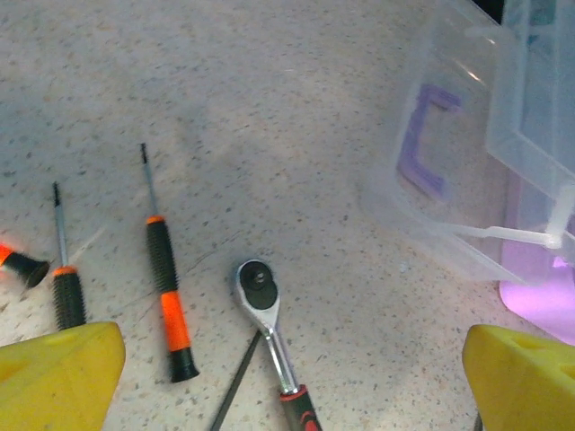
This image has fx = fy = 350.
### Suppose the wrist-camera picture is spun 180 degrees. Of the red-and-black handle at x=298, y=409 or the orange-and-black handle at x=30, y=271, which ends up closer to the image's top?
the red-and-black handle

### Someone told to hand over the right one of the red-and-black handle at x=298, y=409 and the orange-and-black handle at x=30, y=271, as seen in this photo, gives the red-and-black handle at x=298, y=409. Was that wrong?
no

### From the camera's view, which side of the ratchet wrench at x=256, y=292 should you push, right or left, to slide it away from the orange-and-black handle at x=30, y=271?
left

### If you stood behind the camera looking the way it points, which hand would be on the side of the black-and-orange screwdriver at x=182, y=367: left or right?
left

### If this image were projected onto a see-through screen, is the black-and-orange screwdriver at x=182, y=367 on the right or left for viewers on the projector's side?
left

